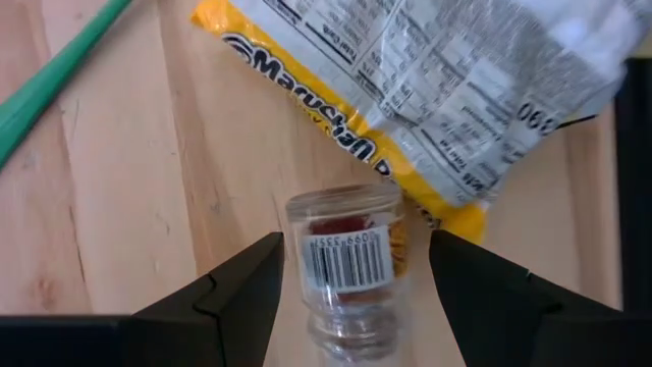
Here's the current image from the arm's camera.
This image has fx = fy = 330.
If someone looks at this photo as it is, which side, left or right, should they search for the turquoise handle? left
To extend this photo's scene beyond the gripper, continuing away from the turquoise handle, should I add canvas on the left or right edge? right
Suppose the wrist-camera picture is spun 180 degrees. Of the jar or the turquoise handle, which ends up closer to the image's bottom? the turquoise handle
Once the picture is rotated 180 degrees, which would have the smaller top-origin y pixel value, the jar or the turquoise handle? the jar
